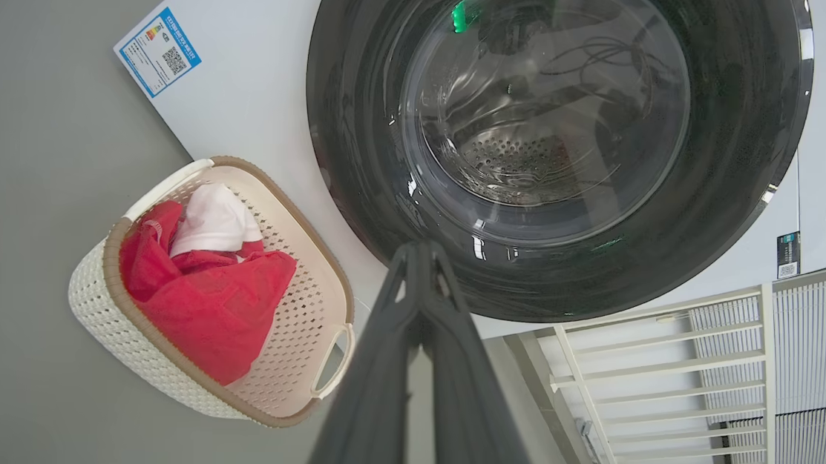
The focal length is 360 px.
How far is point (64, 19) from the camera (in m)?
0.389
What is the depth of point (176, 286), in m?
0.324
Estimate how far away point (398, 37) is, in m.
0.350
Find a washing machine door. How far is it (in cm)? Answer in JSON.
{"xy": [548, 108], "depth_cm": 38.5}
